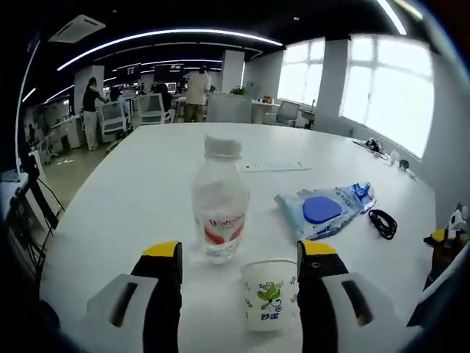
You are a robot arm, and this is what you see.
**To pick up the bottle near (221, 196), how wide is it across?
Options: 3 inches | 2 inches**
2 inches

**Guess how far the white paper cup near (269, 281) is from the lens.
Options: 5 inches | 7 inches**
5 inches

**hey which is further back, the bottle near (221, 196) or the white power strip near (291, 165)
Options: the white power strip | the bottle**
the white power strip

